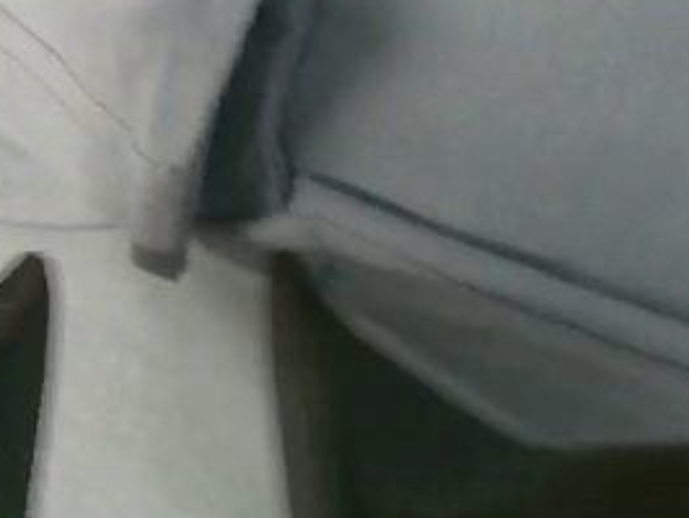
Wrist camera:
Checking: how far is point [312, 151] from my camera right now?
Close to 0.151 m.
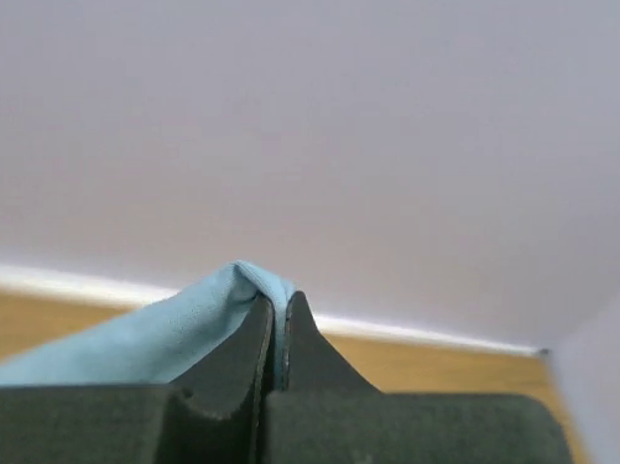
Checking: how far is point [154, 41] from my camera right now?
Close to 0.496 m.
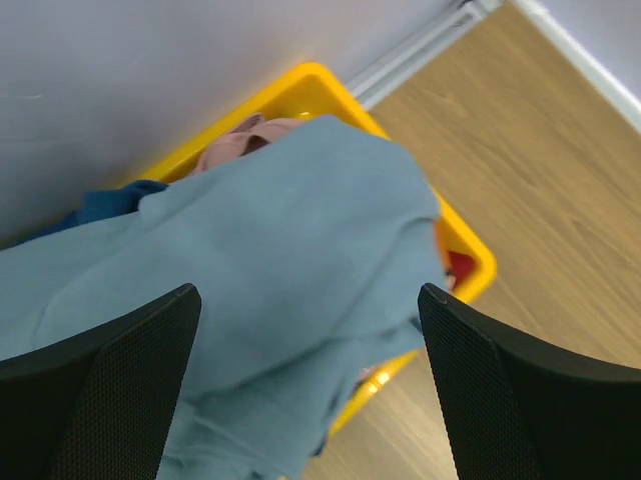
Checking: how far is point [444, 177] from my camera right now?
Close to 0.406 m.
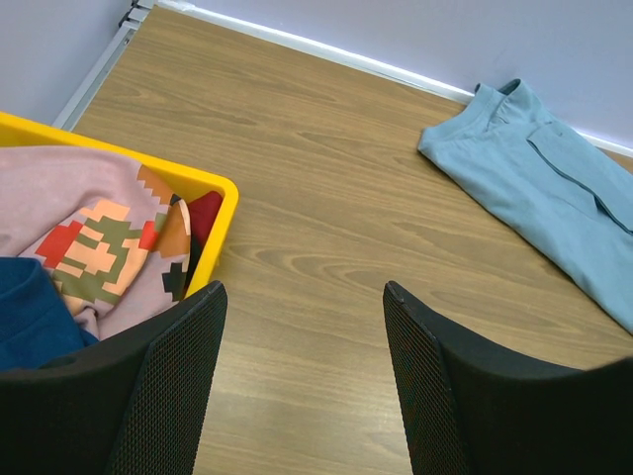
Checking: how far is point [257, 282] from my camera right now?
Close to 0.375 m.
